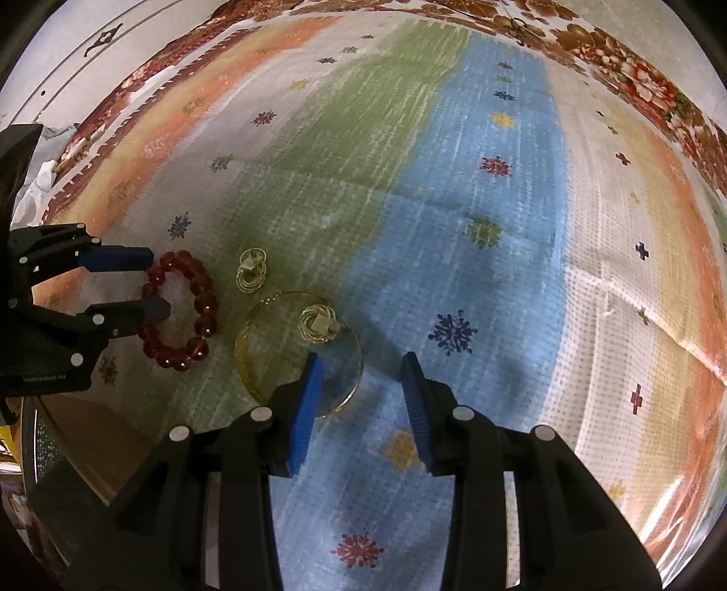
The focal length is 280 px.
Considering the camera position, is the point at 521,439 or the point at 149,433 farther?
the point at 149,433

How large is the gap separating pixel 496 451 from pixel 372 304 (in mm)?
91

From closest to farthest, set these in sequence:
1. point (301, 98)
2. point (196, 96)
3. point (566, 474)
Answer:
point (566, 474) → point (301, 98) → point (196, 96)

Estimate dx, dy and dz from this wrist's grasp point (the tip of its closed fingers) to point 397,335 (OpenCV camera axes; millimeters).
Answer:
(15, -17, 1)

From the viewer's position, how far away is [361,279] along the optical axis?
14.1cm

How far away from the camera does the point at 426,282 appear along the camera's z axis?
13.8cm

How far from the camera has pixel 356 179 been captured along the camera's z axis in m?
0.163

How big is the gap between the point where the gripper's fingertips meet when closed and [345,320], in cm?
2.6

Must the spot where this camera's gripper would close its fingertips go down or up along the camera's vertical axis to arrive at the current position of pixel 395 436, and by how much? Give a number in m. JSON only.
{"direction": "down", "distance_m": 0.027}

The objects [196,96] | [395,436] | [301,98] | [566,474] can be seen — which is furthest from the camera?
[196,96]

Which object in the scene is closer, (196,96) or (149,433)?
(149,433)

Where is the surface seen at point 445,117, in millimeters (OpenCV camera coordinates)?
(65, -140, 182)

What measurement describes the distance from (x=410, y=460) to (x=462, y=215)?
0.132 metres

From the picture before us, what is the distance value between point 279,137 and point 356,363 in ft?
0.576

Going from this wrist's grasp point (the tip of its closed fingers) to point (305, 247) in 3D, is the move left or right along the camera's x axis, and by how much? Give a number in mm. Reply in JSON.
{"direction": "left", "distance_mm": 33}

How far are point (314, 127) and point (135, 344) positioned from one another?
20.2cm

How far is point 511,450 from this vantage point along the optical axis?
2.57 inches

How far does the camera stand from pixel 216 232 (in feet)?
0.520

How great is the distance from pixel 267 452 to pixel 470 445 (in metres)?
0.055

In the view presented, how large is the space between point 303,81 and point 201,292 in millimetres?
228

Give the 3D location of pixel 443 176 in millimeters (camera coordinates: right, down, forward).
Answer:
(50, -75, 161)

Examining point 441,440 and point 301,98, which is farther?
point 301,98

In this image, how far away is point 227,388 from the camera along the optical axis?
12.7cm

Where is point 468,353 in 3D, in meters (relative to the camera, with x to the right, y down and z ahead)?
(0.050, 0.028, 0.124)

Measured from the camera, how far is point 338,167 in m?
0.168

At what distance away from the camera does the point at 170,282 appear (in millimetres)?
149

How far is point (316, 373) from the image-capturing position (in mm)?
108
